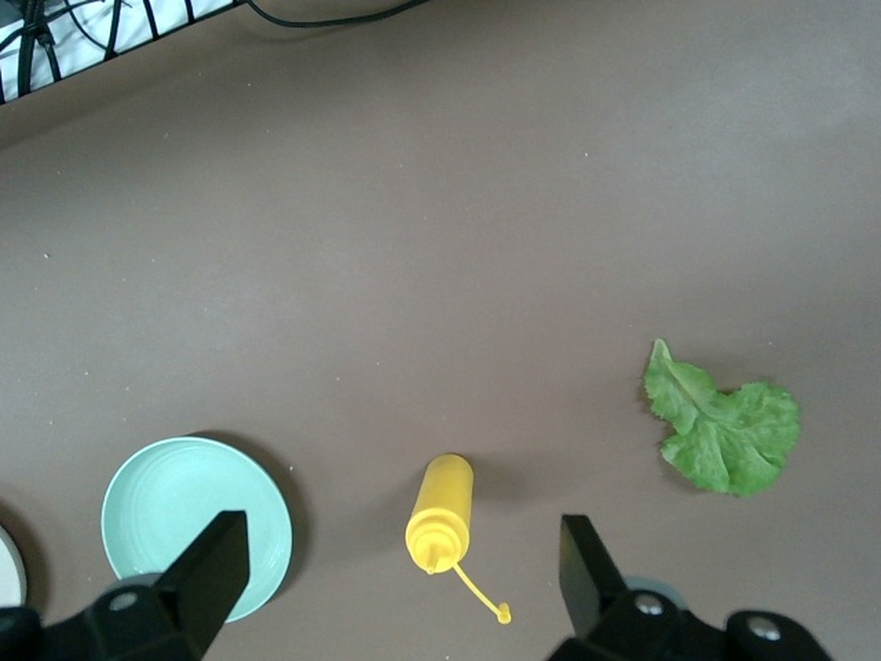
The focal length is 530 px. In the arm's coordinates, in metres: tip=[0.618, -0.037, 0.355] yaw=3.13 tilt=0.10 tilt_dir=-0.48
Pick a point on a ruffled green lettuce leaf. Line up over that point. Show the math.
Ruffled green lettuce leaf: at (723, 427)
Where the gripper would land: (463, 368)
Gap right in the picture ≈ 0.242 m
Gap up in the picture ≈ -0.054 m
Picture right, in the arm's axes = (cos(yaw), sin(yaw)) = (cos(3.13), sin(3.13)) = (-1.000, 0.012)
Picture up, in the arm's axes = (-sin(yaw), cos(yaw)) = (-0.012, -1.000)
Move = gap right × picture right + gap up × picture up = 0.242 × (-1.000, 0.012) + (-0.054) × (-0.012, -1.000) = (-0.241, 0.057) m
Goal = tip + move = (0.618, -0.037) + (-0.241, 0.057) = (0.377, 0.020) m
Length of the move = √((-0.241)² + 0.057²) = 0.248 m
Lined up already (within 0.02 m)? 0.248 ≥ 0.02, so no
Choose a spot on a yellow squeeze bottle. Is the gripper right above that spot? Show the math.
Yellow squeeze bottle: at (441, 512)
Where the gripper would land: (463, 368)
Gap right in the picture ≈ -0.011 m
Gap up in the picture ≈ -0.089 m
Picture right, in the arm's axes = (cos(yaw), sin(yaw)) = (cos(3.13), sin(3.13)) = (-1.000, 0.012)
Picture up, in the arm's axes = (-sin(yaw), cos(yaw)) = (-0.012, -1.000)
Move = gap right × picture right + gap up × picture up = -0.011 × (-1.000, 0.012) + (-0.089) × (-0.012, -1.000) = (0.012, 0.089) m
Goal = tip + move = (0.618, -0.037) + (0.012, 0.089) = (0.630, 0.052) m
Length of the move = √(0.012² + 0.089²) = 0.090 m
Lined up (within 0.02 m)? 0.090 ≥ 0.02, so no
